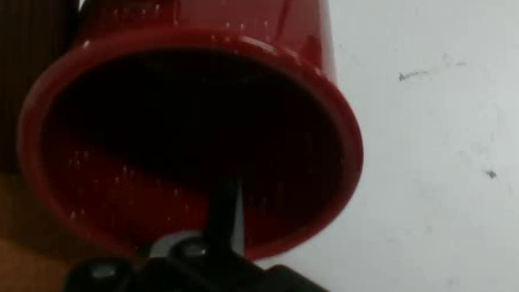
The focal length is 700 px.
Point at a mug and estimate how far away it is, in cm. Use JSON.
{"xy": [190, 82], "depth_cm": 29.2}
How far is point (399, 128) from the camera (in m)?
0.36
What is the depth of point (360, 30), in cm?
40.7
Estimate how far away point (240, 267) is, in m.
0.13
